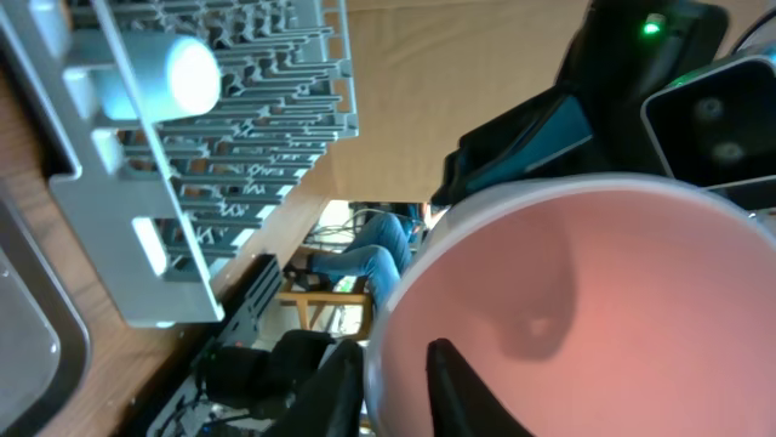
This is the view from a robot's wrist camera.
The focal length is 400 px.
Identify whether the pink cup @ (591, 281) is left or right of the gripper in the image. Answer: right
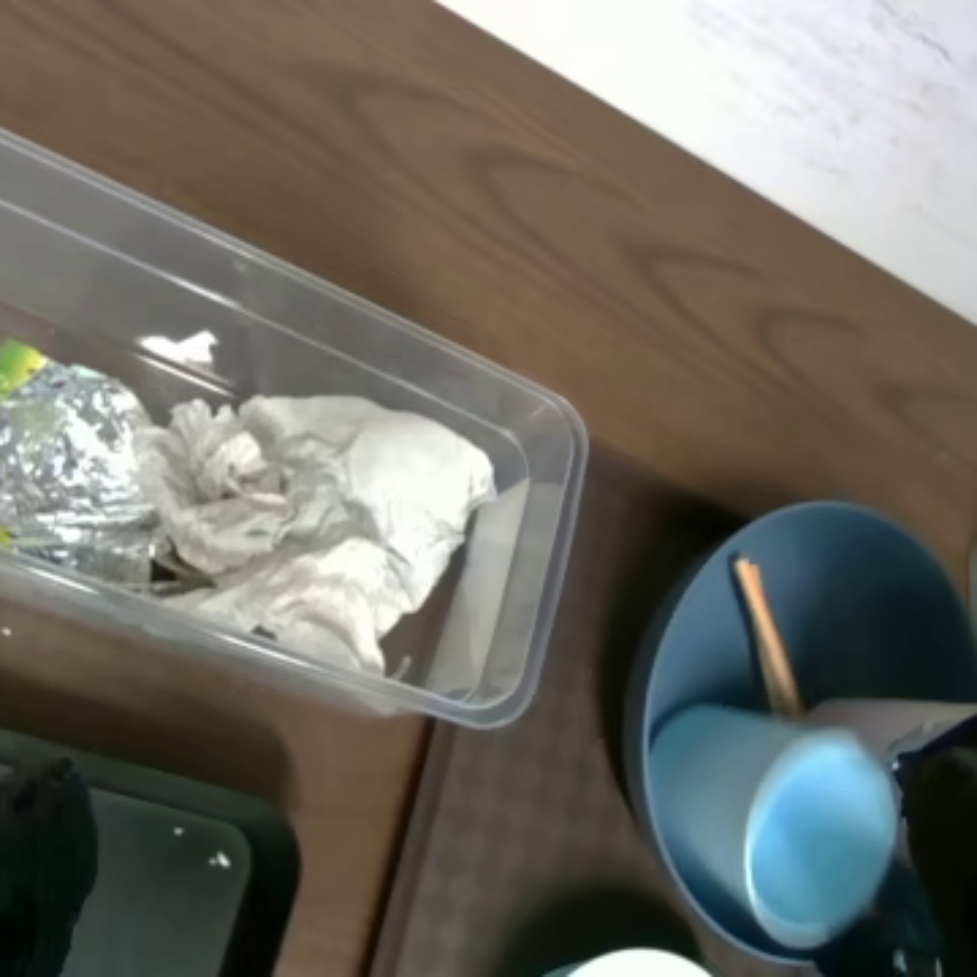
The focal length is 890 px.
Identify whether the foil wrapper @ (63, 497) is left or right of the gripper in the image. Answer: left
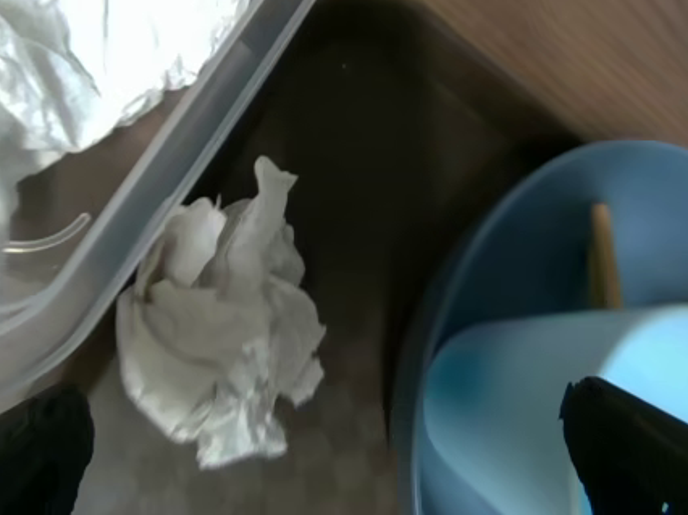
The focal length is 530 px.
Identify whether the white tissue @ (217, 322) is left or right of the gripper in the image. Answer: left
